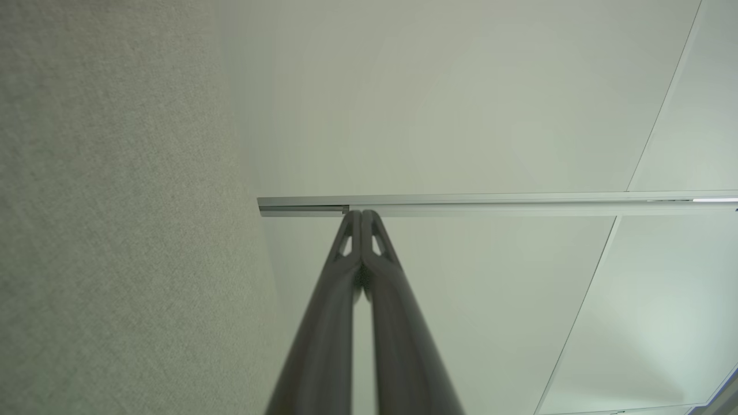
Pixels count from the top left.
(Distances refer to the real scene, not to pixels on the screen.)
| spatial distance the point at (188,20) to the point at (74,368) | 0.275 m |
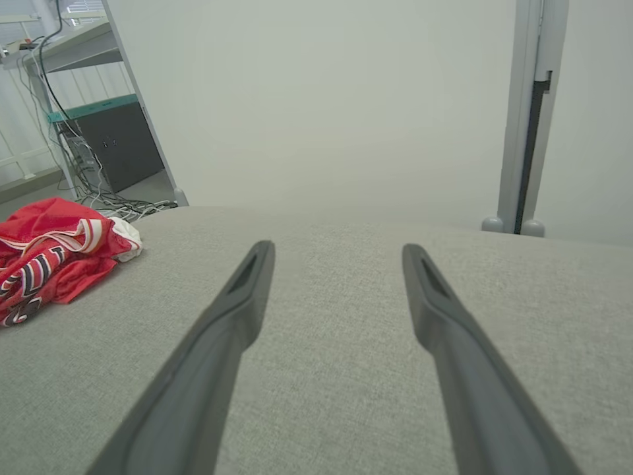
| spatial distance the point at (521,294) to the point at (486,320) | 0.047 m |
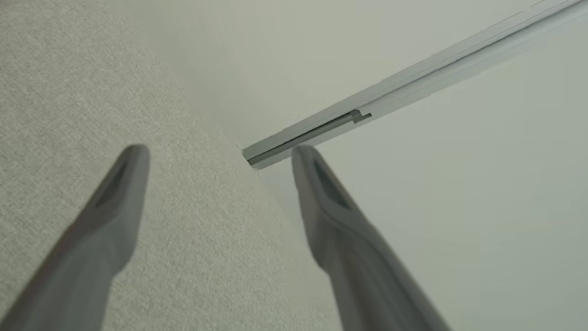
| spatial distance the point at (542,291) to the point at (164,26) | 1.044 m |
